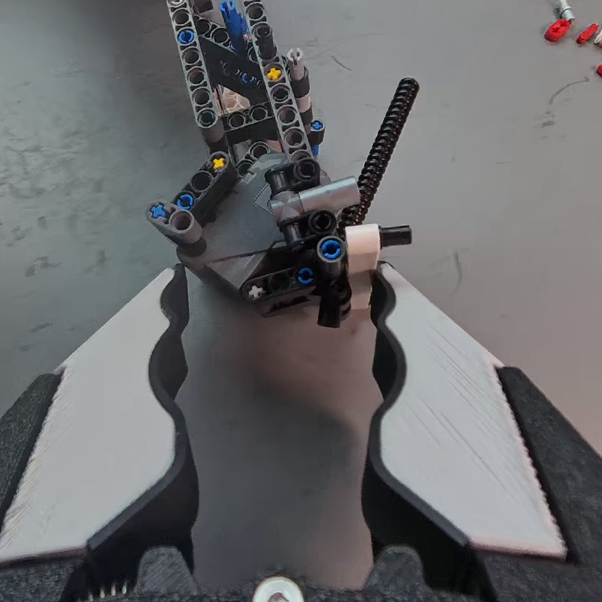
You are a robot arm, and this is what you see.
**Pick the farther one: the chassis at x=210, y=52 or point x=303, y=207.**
the chassis at x=210, y=52

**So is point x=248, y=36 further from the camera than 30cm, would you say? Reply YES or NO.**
NO

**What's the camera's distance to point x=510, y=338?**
about 18.1cm

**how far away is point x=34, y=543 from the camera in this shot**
about 5.9cm

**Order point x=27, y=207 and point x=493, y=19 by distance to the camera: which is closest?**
point x=27, y=207

